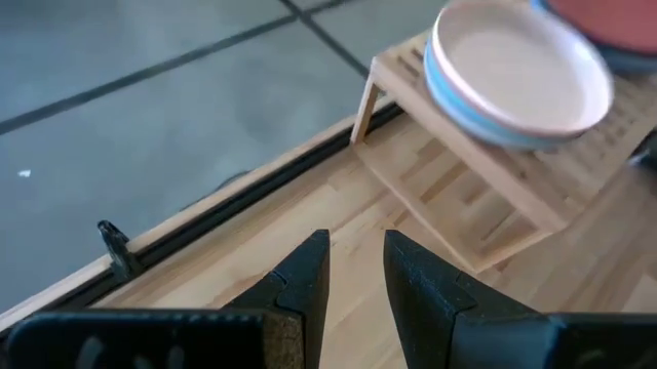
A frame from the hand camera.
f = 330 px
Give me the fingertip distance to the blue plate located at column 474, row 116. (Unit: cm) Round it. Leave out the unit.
24
